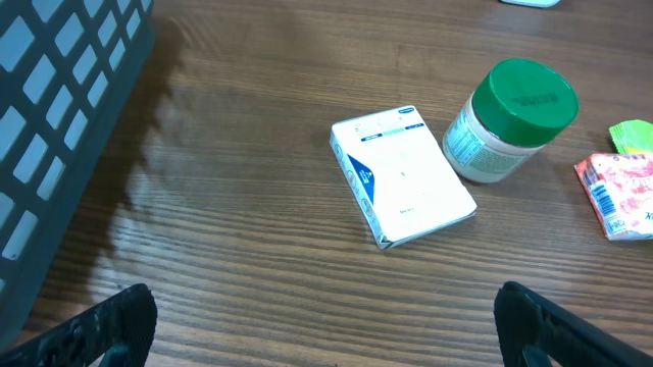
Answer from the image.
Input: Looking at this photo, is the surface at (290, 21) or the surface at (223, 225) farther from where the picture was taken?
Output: The surface at (290, 21)
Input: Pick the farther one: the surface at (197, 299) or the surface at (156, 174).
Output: The surface at (156, 174)
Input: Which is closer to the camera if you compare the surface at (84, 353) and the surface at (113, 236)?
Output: The surface at (84, 353)
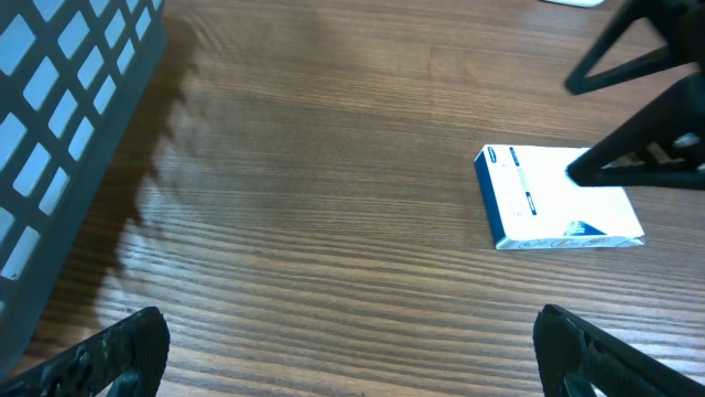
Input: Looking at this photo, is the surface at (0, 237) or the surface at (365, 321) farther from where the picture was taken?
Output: The surface at (365, 321)
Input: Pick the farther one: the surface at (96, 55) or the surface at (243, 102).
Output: The surface at (243, 102)
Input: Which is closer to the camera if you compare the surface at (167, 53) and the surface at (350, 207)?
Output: The surface at (350, 207)
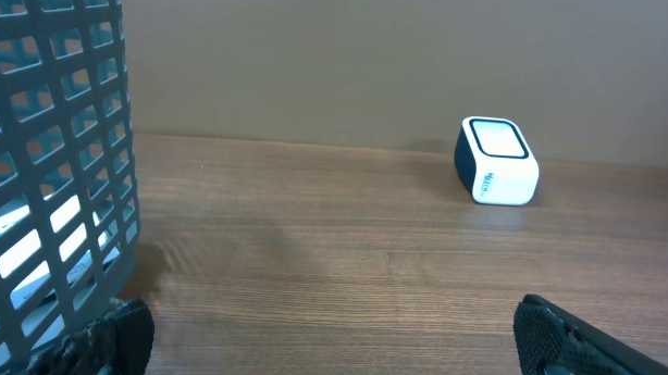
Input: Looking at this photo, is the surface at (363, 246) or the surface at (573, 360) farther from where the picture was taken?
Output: The surface at (363, 246)
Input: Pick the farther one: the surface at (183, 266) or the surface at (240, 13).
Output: The surface at (240, 13)
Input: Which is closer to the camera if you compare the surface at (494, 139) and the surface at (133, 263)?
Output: The surface at (133, 263)
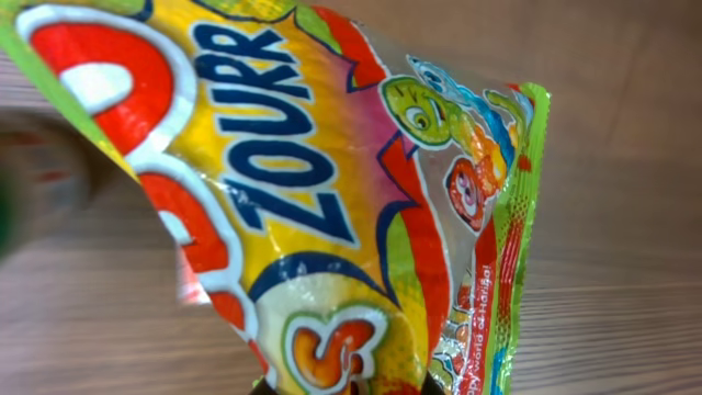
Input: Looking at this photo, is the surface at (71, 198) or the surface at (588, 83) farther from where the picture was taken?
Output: The surface at (588, 83)
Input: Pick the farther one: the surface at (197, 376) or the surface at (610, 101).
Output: The surface at (610, 101)
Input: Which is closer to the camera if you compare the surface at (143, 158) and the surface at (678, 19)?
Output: The surface at (143, 158)
